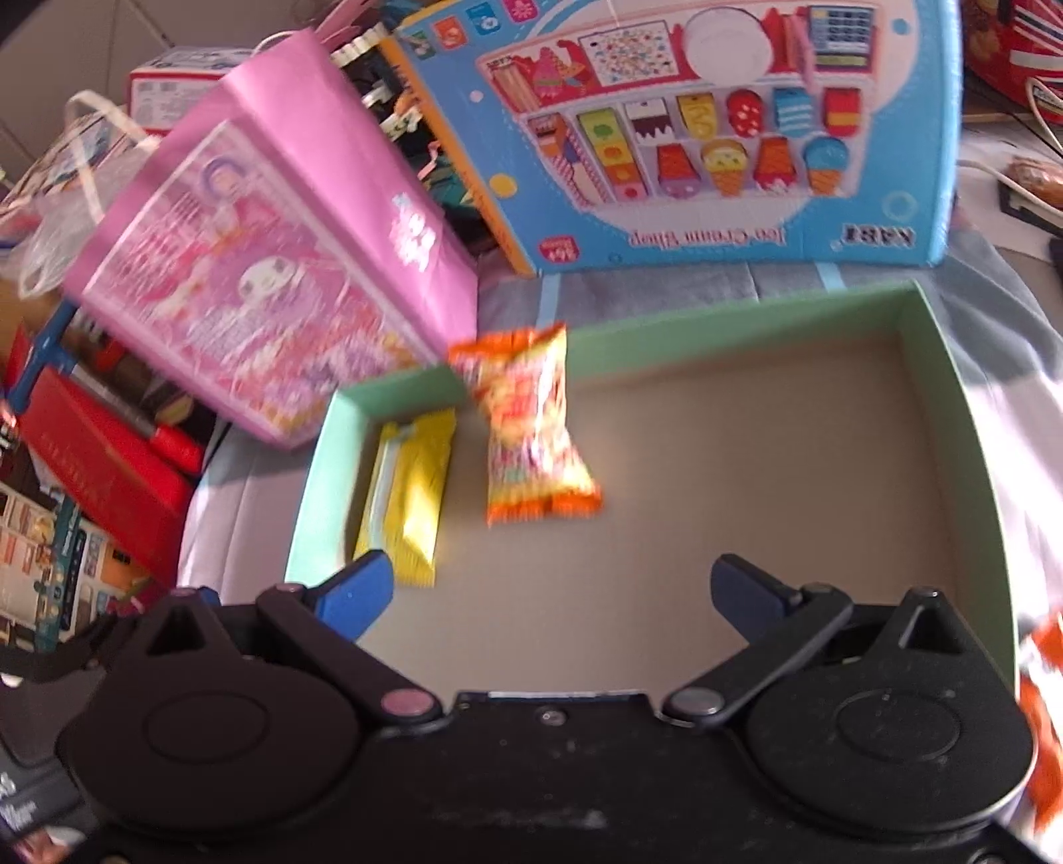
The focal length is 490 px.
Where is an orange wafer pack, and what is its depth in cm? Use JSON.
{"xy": [515, 373], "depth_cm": 25.7}
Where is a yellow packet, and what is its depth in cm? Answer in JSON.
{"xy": [400, 520], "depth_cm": 29.7}
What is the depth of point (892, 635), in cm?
6.3
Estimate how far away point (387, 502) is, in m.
0.310
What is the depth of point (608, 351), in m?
0.273
